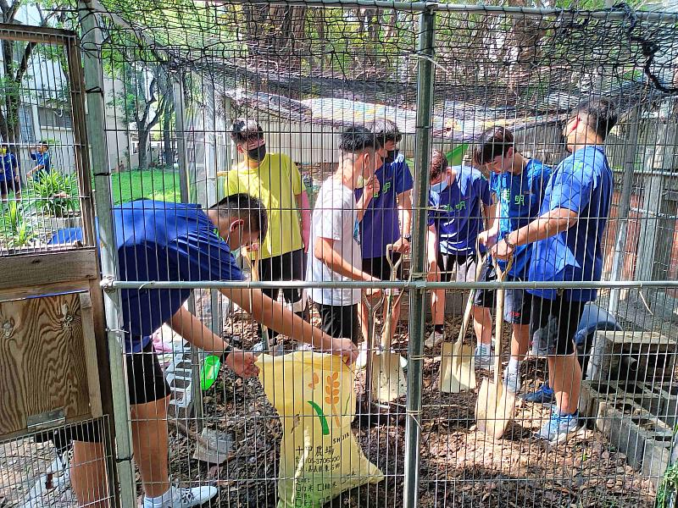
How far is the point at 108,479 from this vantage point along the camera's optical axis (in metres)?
2.29

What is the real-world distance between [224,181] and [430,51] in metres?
2.60

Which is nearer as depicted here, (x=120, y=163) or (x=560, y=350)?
(x=120, y=163)

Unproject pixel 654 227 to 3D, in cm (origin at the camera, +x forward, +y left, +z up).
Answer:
(362, -216, 18)

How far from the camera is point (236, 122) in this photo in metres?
2.96

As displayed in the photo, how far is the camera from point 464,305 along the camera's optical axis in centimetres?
376

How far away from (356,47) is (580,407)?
8.41 feet

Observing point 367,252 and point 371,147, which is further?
point 367,252

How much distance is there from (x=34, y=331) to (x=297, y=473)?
1285mm

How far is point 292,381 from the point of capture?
2.38 metres

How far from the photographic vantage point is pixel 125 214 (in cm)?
232

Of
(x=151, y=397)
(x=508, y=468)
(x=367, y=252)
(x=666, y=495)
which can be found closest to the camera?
(x=666, y=495)

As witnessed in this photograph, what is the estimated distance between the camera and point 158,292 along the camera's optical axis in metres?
2.23

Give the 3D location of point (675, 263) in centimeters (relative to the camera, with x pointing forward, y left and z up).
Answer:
(349, -222, -6)

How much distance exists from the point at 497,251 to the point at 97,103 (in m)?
2.02

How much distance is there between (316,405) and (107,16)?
182cm

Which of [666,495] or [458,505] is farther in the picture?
[458,505]

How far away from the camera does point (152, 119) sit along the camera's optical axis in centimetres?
238

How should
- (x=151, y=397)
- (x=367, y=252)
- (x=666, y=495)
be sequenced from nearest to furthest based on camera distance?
(x=666, y=495) < (x=151, y=397) < (x=367, y=252)

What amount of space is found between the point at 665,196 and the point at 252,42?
2.80 m

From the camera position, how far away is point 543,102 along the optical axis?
3.06 m

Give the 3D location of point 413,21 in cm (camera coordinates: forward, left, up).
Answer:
(217, -30, 95)

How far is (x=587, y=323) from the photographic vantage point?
346 centimetres
